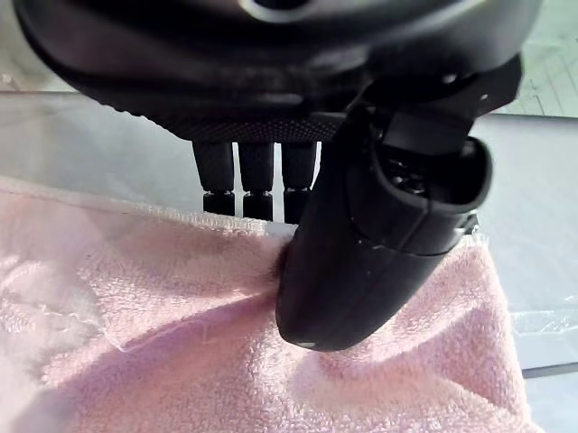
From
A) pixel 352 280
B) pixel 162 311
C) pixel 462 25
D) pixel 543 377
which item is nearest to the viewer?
pixel 462 25

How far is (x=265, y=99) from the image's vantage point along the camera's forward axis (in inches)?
2.00

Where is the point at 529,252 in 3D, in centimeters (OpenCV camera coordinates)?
(17.5, 1.9, 21.1)

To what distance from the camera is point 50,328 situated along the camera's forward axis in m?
0.11

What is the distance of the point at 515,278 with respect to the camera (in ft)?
0.67

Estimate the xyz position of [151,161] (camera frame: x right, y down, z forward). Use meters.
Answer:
(-0.108, -0.047, 0.196)

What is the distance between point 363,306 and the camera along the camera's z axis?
64 mm

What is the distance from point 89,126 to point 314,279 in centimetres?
22.0

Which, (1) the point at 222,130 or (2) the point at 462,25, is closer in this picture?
(2) the point at 462,25

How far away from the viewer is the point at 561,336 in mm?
191

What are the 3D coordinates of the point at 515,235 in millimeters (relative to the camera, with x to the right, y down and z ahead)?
(166, 7, 214)

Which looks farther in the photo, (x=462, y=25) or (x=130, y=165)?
(x=130, y=165)

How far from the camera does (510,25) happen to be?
3.9 cm

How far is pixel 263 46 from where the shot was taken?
0.04 meters

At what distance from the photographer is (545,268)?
20.8 centimetres

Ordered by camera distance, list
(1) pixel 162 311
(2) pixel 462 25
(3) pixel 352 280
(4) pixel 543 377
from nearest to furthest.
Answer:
(2) pixel 462 25 → (3) pixel 352 280 → (1) pixel 162 311 → (4) pixel 543 377

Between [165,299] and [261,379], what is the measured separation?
44 mm

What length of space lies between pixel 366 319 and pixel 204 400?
0.07 m

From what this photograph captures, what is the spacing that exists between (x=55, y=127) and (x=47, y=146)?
0.02 m

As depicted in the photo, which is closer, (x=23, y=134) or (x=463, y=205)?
(x=463, y=205)

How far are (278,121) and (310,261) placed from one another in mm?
33

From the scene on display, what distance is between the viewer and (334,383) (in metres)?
0.10

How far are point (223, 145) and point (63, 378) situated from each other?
0.11m
